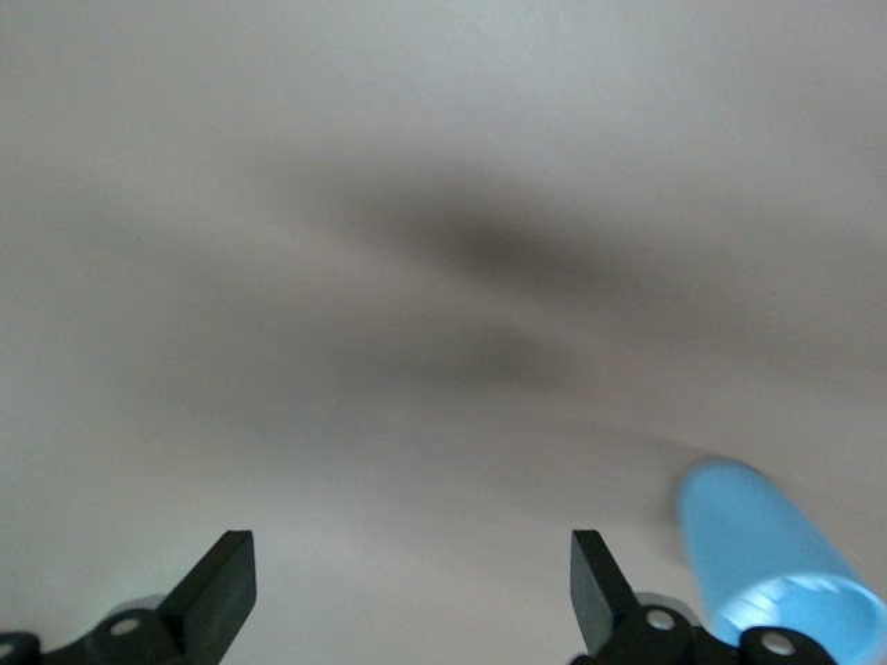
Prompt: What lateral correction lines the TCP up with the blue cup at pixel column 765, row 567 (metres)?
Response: right: 0.164

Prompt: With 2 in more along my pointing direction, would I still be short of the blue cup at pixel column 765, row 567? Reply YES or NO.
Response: YES

